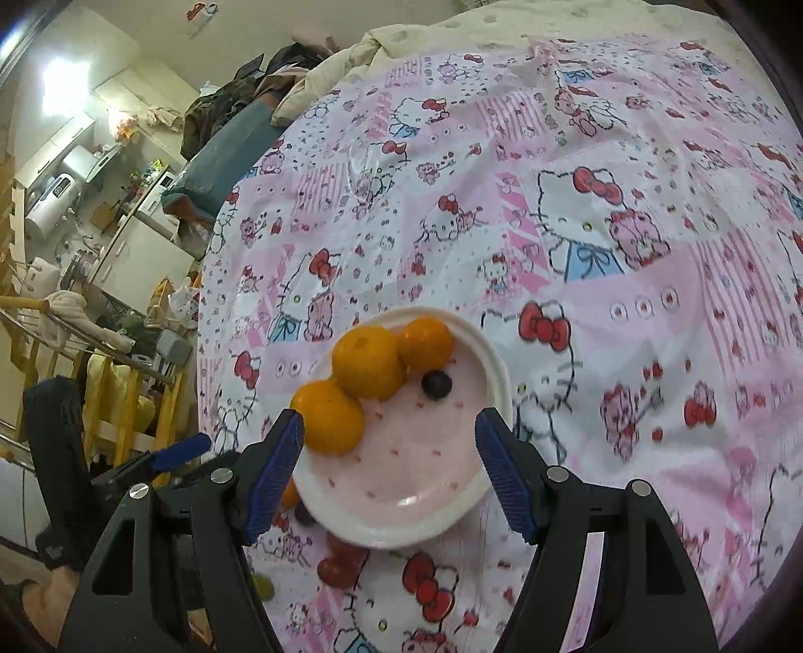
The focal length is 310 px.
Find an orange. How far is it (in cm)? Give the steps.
Pixel: (332, 416)
Edges: (316, 381), (343, 453)
Span in pixels = √((343 - 316)² + (453 - 381)²) = 77 px
True span ≈ 6.3 cm
Depth = focal length × true span / span in pixels = 310 × 6.3 / 77 = 25.4 cm
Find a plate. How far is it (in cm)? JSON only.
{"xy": [414, 474], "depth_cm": 22.1}
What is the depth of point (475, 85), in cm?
38.6
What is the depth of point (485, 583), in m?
0.151
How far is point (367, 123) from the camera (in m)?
0.438
